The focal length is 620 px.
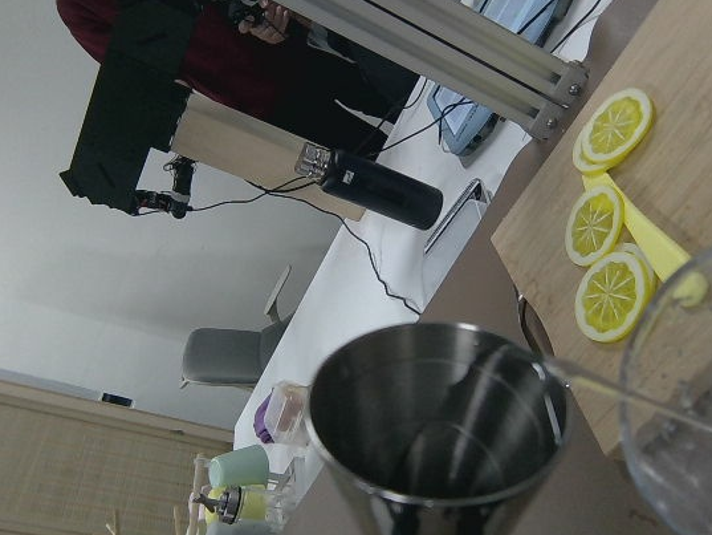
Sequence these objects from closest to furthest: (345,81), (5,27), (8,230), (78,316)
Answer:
(345,81) < (5,27) < (8,230) < (78,316)

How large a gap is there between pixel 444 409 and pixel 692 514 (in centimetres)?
10.8

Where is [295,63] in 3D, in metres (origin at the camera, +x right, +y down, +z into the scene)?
(-0.161, -0.539, 1.625)

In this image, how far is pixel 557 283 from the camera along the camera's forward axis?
447 millimetres

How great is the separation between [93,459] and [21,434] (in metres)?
0.231

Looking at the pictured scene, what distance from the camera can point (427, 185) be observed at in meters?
0.951

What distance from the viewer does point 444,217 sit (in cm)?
87.7

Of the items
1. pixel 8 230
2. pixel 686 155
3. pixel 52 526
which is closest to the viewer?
pixel 686 155

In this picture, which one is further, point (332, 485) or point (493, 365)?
point (332, 485)

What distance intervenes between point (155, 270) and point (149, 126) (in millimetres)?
1714

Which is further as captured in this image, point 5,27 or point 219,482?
point 5,27

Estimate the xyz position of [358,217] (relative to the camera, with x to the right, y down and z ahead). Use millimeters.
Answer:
(6, -105, 1276)

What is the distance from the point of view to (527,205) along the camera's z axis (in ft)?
1.690

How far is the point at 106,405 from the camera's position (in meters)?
2.170

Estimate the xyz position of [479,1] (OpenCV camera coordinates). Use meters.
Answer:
(0.214, -0.461, 1.053)

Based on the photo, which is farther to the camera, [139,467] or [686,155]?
[139,467]

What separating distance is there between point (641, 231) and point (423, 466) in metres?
0.237

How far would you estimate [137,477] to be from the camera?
2059mm

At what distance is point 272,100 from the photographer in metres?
1.655

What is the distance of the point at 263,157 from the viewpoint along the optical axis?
1.180m

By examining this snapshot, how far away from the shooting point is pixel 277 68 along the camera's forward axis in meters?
1.619

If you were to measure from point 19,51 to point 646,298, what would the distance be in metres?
2.505

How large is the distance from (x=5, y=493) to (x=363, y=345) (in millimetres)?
2047
